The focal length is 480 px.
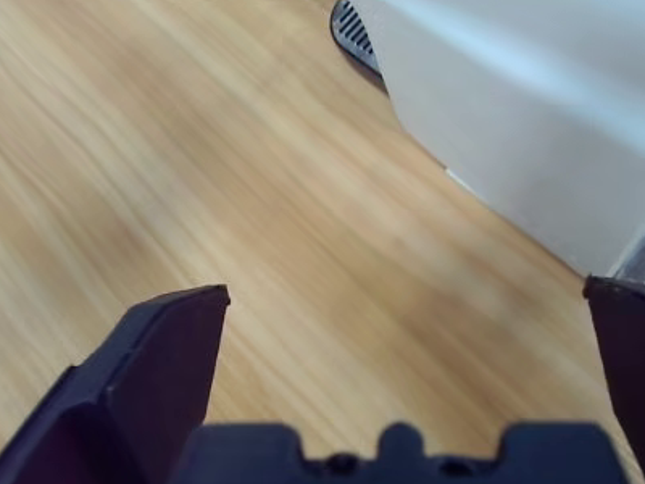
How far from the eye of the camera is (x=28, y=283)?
41.2cm

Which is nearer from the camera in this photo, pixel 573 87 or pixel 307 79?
pixel 573 87

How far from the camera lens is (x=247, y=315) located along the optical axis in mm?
336

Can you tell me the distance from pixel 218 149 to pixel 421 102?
0.177m

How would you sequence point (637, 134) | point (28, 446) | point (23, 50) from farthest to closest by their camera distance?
point (23, 50), point (637, 134), point (28, 446)

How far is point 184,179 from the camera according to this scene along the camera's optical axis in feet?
1.286

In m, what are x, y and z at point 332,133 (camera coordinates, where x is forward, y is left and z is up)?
(0.360, -0.008, 0.077)

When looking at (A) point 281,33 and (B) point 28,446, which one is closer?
(B) point 28,446

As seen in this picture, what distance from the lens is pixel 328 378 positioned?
0.301 metres

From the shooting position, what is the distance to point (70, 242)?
1.347ft

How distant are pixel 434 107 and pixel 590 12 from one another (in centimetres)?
13.0

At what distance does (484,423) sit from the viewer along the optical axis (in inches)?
10.17

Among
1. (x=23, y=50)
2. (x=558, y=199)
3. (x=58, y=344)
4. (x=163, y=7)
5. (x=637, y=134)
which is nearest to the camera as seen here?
(x=637, y=134)

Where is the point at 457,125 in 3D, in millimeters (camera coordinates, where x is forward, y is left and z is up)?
(252, -70, 61)

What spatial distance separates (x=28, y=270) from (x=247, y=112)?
21.3cm

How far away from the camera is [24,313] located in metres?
0.403

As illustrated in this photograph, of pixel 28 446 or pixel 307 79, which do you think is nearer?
pixel 28 446

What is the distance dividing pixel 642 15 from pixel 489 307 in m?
0.188

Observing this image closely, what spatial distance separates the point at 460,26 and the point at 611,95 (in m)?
0.066

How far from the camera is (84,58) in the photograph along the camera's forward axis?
18.59 inches

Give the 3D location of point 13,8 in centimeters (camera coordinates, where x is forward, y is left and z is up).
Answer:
(53.0, 28.8, 21.7)

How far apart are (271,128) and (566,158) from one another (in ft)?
0.787

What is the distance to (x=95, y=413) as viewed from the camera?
2.95 inches
